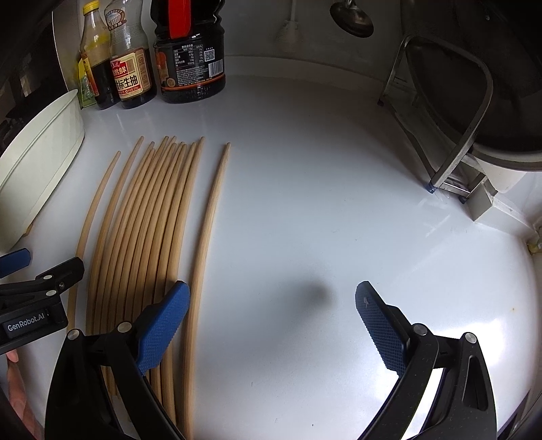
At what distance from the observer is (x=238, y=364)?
0.100 metres

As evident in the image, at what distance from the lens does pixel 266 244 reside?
0.140 m

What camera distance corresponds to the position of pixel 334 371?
0.329ft

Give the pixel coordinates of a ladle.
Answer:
(352,20)

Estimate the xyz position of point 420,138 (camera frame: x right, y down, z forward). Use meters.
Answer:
(0.196, -0.122, 0.203)

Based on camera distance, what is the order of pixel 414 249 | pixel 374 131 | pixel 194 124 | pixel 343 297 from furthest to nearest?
pixel 374 131 → pixel 194 124 → pixel 414 249 → pixel 343 297

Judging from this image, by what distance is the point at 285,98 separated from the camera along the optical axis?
0.833 ft

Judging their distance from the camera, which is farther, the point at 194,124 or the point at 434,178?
the point at 194,124

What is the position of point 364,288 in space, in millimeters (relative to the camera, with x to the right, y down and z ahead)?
(48, 31, 99)

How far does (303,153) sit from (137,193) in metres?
0.158

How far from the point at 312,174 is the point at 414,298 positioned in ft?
0.440

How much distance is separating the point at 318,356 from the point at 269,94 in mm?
313

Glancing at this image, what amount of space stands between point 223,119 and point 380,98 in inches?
11.01

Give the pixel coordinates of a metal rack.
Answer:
(451, 119)

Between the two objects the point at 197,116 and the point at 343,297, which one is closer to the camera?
the point at 343,297

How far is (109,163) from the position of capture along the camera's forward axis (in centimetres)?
17.2

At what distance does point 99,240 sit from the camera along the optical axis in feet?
0.411

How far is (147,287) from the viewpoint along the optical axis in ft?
0.373

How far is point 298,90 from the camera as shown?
10.79 inches
